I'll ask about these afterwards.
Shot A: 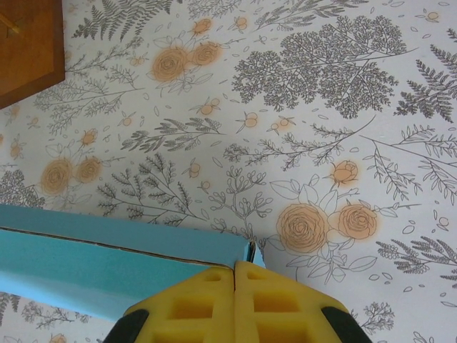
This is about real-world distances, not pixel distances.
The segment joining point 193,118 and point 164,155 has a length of 0.046 m.
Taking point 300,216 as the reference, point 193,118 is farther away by 0.054 m.
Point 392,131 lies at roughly 0.222 m from the camera.
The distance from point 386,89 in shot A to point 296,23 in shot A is 0.111 m.
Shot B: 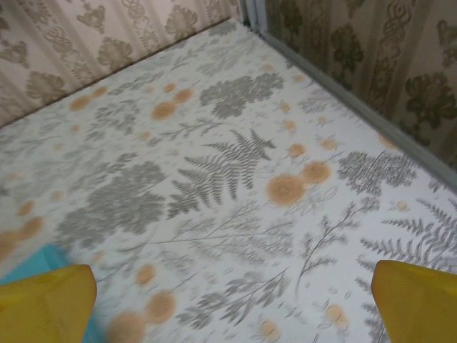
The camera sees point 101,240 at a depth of 0.327 m.
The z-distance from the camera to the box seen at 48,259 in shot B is 0.302 m.
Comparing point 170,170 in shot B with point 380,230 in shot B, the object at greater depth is point 170,170 in shot B.
